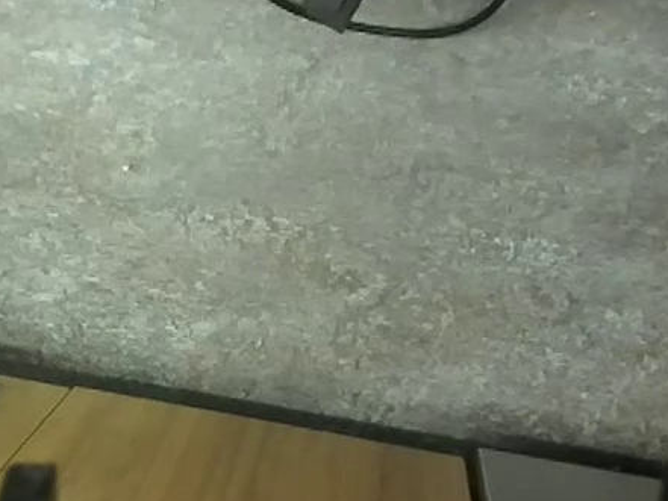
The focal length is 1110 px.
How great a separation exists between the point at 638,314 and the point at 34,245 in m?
0.715

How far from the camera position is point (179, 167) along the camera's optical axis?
52.29 inches

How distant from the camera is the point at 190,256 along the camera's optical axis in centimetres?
134.7

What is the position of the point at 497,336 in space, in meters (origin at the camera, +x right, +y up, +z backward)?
(0.187, -0.104, -1.358)

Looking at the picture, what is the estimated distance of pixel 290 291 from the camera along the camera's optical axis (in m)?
1.353

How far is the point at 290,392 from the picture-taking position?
137.5cm

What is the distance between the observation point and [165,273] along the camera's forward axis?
4.435ft

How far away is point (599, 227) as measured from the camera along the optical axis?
1330mm

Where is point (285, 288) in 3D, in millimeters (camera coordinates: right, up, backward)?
(-60, -46, -1353)

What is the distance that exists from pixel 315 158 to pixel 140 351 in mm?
321

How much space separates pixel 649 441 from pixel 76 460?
2.269 ft

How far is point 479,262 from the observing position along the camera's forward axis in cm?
134.2

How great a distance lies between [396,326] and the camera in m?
1.359

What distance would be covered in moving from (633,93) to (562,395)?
0.350 meters

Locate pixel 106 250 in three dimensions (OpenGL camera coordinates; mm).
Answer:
(-278, 2, -1348)

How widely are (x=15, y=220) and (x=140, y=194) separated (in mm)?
161

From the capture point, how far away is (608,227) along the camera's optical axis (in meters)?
1.330

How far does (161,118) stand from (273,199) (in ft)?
0.534
